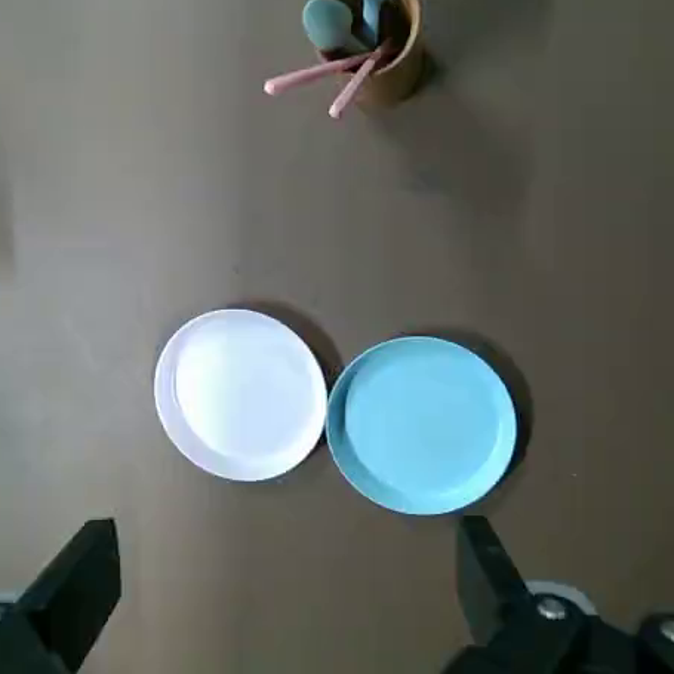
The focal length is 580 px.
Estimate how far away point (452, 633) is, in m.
0.614
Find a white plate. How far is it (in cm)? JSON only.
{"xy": [240, 393], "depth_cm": 60.3}
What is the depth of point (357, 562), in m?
0.619
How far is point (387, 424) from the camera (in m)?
0.580
